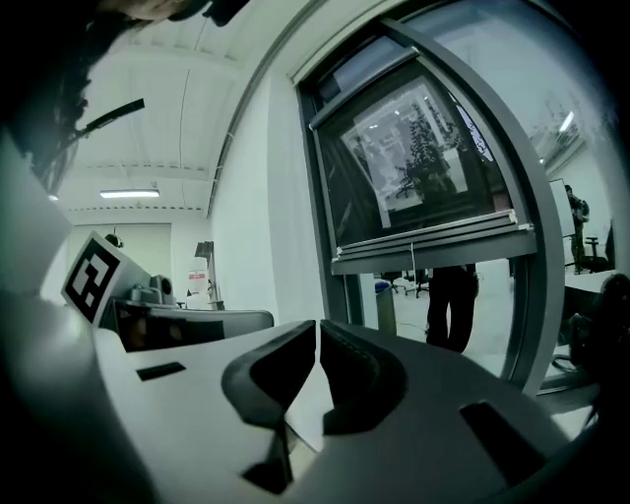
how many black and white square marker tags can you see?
there's one marker tag.

Estimate the camera's range to the surface at (x=293, y=223).
Roughly 63.3 cm.

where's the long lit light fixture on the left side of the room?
on the ceiling

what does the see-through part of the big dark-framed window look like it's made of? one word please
glass

Is the spot at (x=433, y=247) or is the surface at (x=339, y=240) the farther one from the camera?
The surface at (x=339, y=240).

Is the surface at (x=376, y=241) or the surface at (x=305, y=202) the nearer one?
The surface at (x=376, y=241).

Estimate depth: the surface at (x=410, y=251).
Roughly 44.0 cm.

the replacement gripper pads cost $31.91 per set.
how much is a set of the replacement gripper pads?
$31.91 per set

